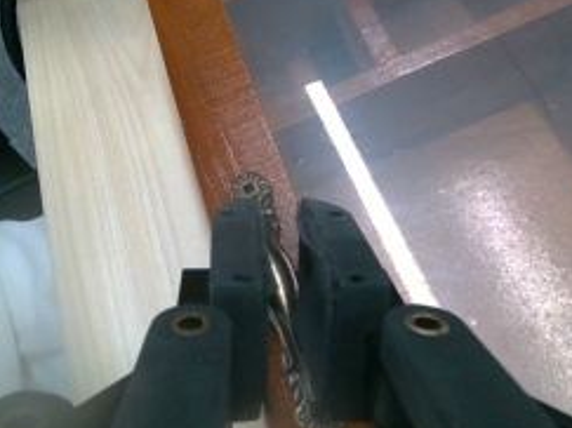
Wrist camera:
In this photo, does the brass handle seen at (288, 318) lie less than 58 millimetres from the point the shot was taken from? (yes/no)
no
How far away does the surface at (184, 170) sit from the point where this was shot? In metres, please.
approx. 0.232 metres
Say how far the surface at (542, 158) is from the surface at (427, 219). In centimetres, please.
approx. 4.9 centimetres
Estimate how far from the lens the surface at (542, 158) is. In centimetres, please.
approx. 19.5 centimetres
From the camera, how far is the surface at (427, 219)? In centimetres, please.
approx. 18.8 centimetres
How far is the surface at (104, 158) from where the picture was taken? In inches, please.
approx. 9.7 inches
